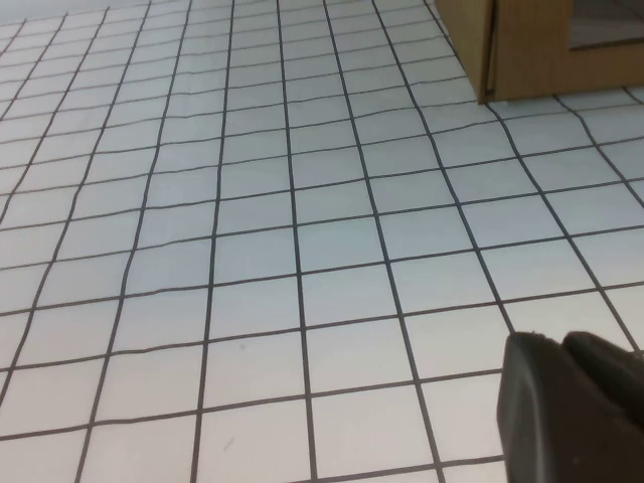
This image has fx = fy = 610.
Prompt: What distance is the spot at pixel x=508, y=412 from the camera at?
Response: about 4.3 inches

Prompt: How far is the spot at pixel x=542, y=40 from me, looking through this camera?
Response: about 15.3 inches

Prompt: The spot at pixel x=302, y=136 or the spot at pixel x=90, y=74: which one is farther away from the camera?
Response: the spot at pixel x=90, y=74

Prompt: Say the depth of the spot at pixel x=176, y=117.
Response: about 18.1 inches

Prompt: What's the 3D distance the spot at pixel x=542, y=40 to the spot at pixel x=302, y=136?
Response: about 6.5 inches

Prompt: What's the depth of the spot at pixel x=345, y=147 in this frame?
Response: about 15.9 inches

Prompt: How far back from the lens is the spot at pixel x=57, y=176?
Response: about 16.4 inches

